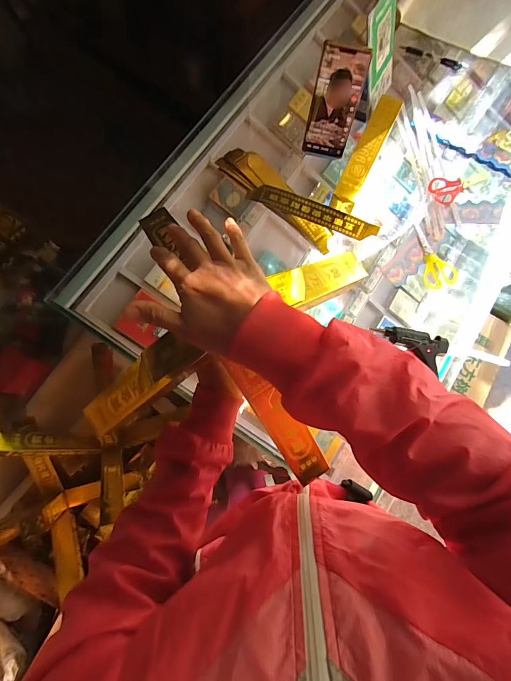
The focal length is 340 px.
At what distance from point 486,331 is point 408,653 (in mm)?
806

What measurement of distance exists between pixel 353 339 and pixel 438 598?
0.164 m

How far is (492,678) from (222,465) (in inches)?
10.86

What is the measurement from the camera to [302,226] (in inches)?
22.96

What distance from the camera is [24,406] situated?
2.498 ft

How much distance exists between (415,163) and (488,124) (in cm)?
37.0

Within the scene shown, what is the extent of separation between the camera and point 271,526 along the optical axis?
286 millimetres

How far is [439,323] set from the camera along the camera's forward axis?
2.384 feet

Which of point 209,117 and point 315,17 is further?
point 315,17

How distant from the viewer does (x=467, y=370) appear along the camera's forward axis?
2.530 ft

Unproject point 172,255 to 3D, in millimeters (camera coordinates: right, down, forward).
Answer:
(-78, -80, 321)

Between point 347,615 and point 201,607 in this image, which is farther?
point 201,607

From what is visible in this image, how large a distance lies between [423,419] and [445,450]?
0.104 feet

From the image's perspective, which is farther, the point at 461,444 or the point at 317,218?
the point at 317,218

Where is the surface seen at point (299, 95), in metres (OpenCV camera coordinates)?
(0.087, -0.490, 0.684)

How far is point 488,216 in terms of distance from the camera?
0.605 meters

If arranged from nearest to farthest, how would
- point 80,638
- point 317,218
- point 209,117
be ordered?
1. point 80,638
2. point 317,218
3. point 209,117

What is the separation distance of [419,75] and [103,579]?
3.479 feet

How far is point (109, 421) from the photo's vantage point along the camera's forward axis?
1.360 feet

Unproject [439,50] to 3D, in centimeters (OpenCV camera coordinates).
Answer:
(43.7, -69.2, 81.7)

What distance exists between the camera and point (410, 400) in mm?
246

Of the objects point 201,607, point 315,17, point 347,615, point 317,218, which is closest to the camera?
point 347,615

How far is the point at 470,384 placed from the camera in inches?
30.01
